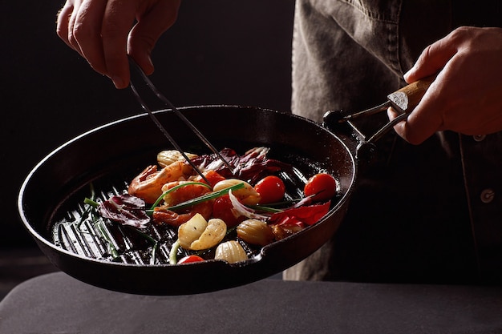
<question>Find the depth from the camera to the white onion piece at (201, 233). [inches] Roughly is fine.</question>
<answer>approximately 29 inches</answer>
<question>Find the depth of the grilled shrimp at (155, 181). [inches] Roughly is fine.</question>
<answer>approximately 31 inches</answer>
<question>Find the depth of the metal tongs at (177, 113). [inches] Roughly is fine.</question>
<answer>approximately 31 inches</answer>
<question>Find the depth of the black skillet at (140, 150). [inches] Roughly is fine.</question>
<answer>approximately 34 inches</answer>
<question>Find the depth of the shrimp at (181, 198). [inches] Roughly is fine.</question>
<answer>approximately 30 inches</answer>
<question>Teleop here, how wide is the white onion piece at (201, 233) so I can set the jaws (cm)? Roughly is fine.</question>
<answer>approximately 3 centimetres</answer>
